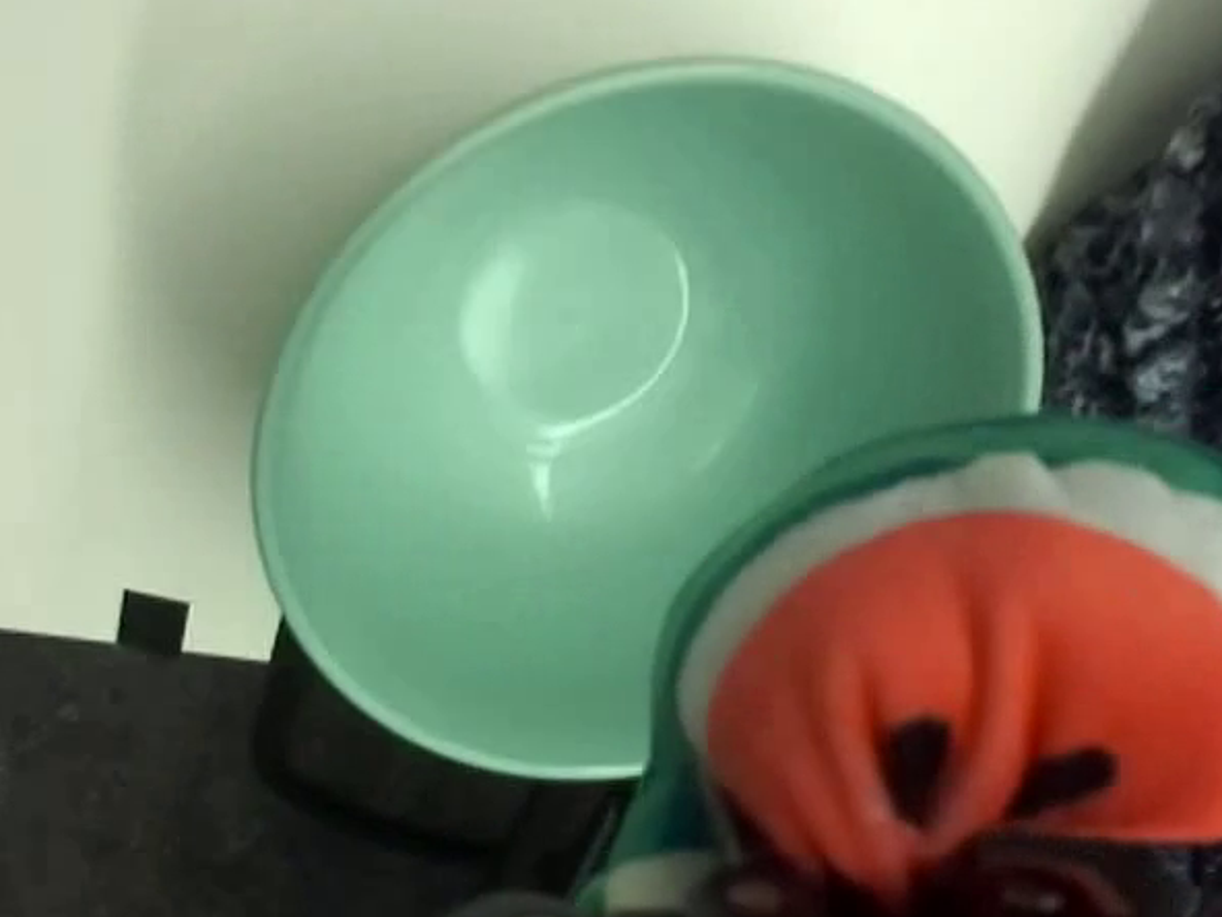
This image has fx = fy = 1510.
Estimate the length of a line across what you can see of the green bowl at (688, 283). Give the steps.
True span ≈ 16.1 cm
Opposite edges: (318, 664), (913, 116)
Span in pixels = sqrt((913 - 318)^2 + (664 - 116)^2) = 809 px
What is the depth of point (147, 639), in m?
0.418
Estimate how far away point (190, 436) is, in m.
0.386
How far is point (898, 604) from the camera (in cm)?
14.0
